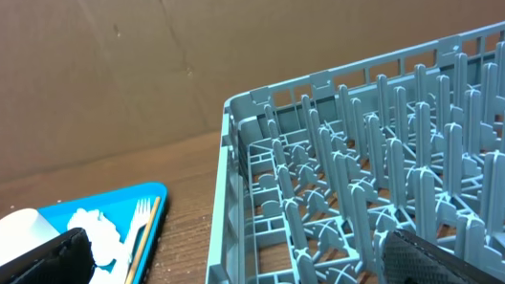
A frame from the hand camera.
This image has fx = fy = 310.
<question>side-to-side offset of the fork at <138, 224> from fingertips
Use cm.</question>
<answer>left by 13.6 cm</answer>
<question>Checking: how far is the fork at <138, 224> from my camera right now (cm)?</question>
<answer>approximately 42.0 cm</answer>
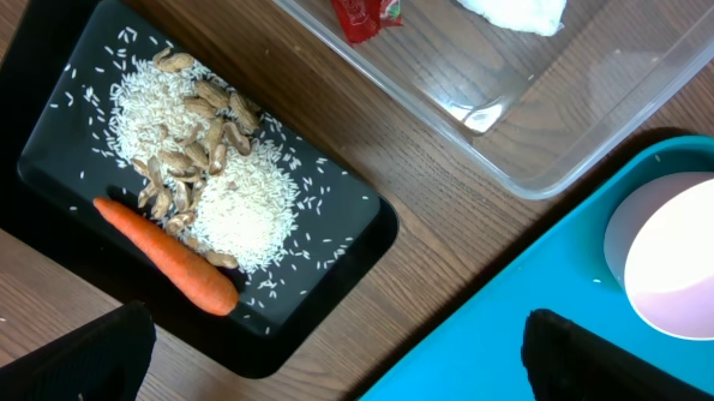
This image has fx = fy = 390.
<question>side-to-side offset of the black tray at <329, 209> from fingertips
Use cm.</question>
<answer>left by 0.8 cm</answer>
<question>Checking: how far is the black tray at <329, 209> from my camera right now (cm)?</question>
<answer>approximately 30.3 cm</answer>
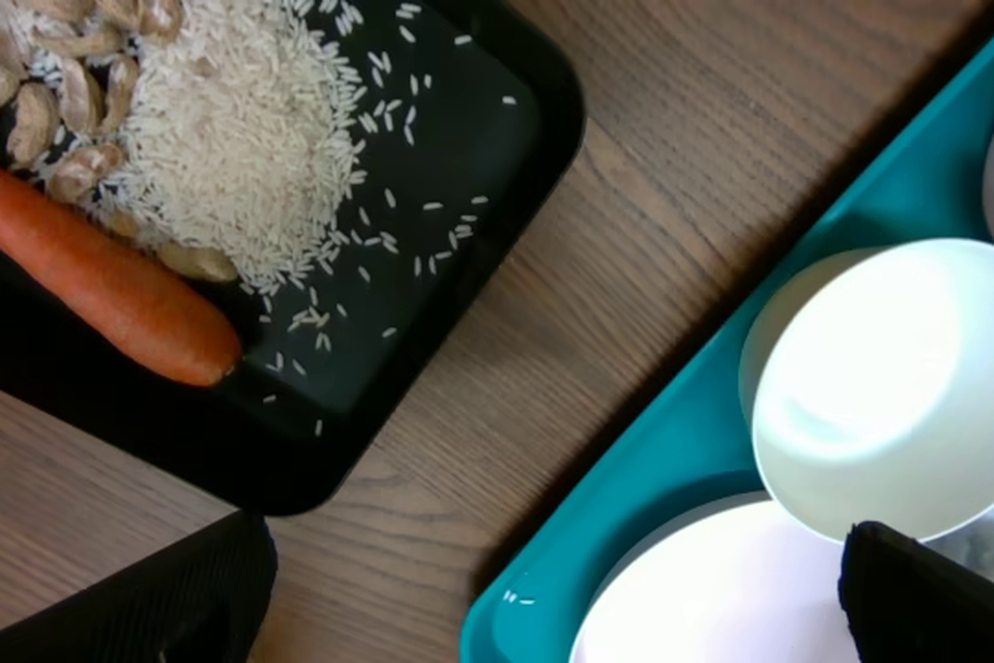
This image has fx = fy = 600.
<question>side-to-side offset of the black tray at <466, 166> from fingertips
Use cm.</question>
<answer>left by 3.4 cm</answer>
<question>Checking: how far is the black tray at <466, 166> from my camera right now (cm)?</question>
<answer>approximately 21.8 cm</answer>
